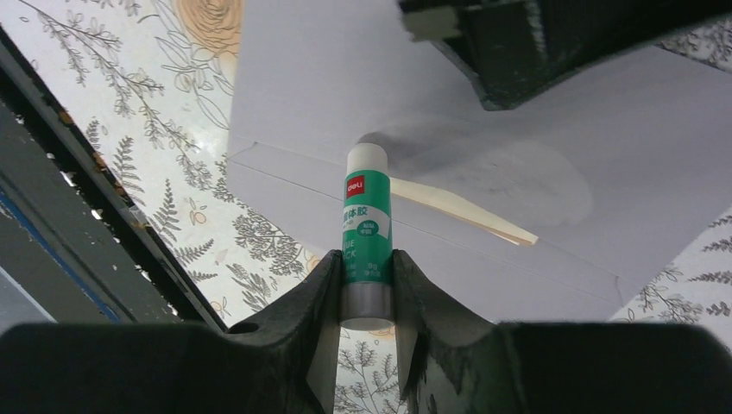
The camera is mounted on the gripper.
<question>I want to know how far the glue stick @ (x=367, y=297) is from the envelope @ (x=598, y=166). (in millimetres) Reply in plain English.</question>
<answer>Best guess: 116mm.</answer>
<question>need width of the glue stick
(in millimetres) Reply in plain English.</question>
<answer>Around 18mm, I'd say.</answer>
<question>Which has the lower depth value, the glue stick or the envelope? Reply in plain English.</question>
<answer>It's the glue stick.</answer>
